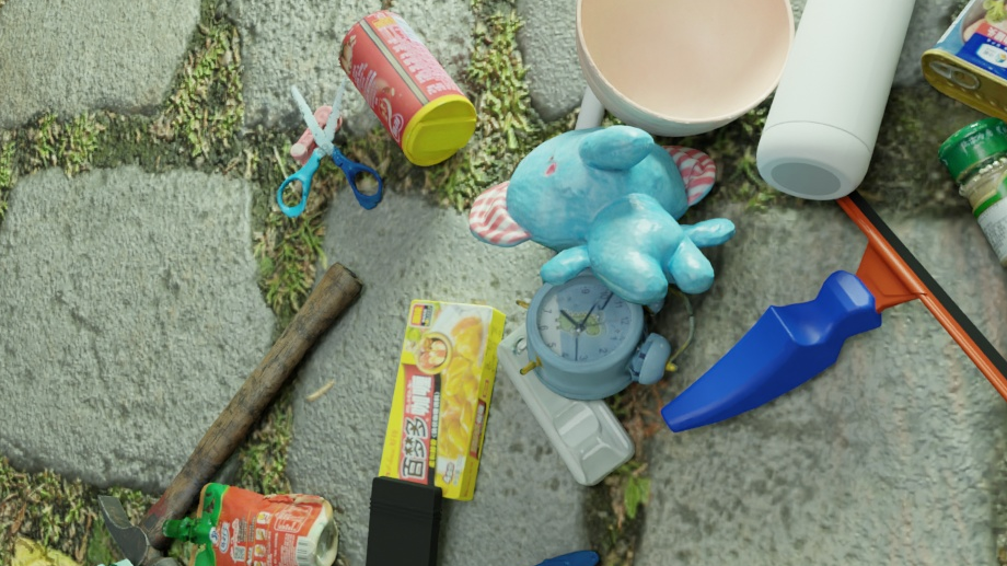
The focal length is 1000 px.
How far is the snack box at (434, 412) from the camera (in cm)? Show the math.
Edge pixels: (478, 304), (443, 497)
Real span parallel to the image plane ~ 15.4 cm
Span in pixels = sqrt((478 - 443)**2 + (497 - 304)**2) = 196 px
Depth = focal length * real span / span in pixels = 1000 * 15.4 / 196 = 78.6 cm
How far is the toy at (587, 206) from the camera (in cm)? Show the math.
Edge pixels: (469, 228), (735, 228)
Real span parallel to the image plane ~ 17.9 cm
Span in pixels = 735 - 469 = 266 px
Depth = focal length * real span / span in pixels = 1000 * 17.9 / 266 = 67.3 cm
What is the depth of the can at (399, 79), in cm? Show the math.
Edge pixels: (355, 23), (456, 152)
Real span parallel to the image plane ~ 13.5 cm
Span in pixels = sqrt((456 - 355)**2 + (152 - 23)**2) = 164 px
Depth = focal length * real span / span in pixels = 1000 * 13.5 / 164 = 82.3 cm
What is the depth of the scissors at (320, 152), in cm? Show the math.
Edge pixels: (295, 86), (295, 217)
Real span parallel to the image plane ~ 11.4 cm
Span in pixels = 217 - 86 = 131 px
Depth = focal length * real span / span in pixels = 1000 * 11.4 / 131 = 87.0 cm
